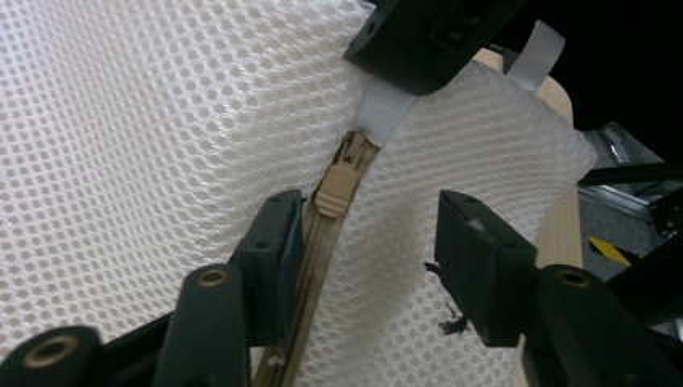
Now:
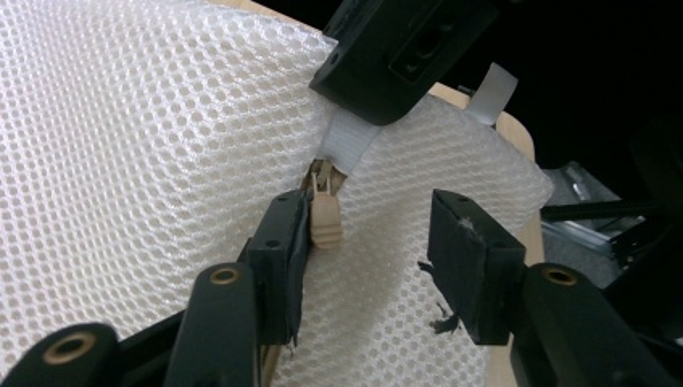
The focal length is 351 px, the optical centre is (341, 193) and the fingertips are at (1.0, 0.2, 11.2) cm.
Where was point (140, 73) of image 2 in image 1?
[165, 43]
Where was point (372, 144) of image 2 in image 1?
[408, 115]
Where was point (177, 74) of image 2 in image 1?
[205, 45]
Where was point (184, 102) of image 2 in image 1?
[213, 74]
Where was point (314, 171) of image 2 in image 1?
[346, 142]
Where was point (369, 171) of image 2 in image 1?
[404, 143]
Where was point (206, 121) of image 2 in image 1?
[237, 94]
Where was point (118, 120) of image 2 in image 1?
[144, 93]
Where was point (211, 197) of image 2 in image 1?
[244, 173]
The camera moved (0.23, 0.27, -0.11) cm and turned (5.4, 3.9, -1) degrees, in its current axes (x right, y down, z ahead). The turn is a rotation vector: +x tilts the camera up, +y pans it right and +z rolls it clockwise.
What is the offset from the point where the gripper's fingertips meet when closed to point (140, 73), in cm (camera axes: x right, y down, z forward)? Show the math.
Same point in image 1: (165, 43)
Lens distortion: small
With the camera's turn undone = (165, 43) rotated by (-5.4, -3.9, 1) degrees = (143, 73)
Shift in x = 143 - 140 = 3 px, too small to triangulate
Estimated depth ≈ 12.7 cm
Right of the camera = (x - centre x) × depth / focal length = (140 - 341) × 12.7 / 351 = -7.3 cm
Down from the camera = (y - centre y) × depth / focal length = (73 - 193) × 12.7 / 351 = -4.3 cm
From the fingertips = (right, down, depth) - fingertips = (-7.3, -4.3, 12.7) - (1.0, 0.2, 11.2) = (-8.3, -4.5, 1.5) cm
Would the fingertips close on that exact spot? no
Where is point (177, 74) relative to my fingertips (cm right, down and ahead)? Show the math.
Same point in image 1: (205, 45)
Lens distortion: small
With the camera's turn undone = (205, 45) rotated by (-5.4, -3.9, 1) degrees = (184, 77)
Shift in x = 184 - 177 = 7 px, too small to triangulate
Estimated depth ≈ 12.2 cm
Right of the camera = (x - centre x) × depth / focal length = (177 - 341) × 12.2 / 351 = -5.7 cm
Down from the camera = (y - centre y) × depth / focal length = (74 - 193) × 12.2 / 351 = -4.1 cm
From the fingertips = (right, down, depth) - fingertips = (-5.7, -4.1, 12.2) - (1.0, 0.2, 11.2) = (-6.7, -4.3, 1.0) cm
Would the fingertips close on that exact spot? no
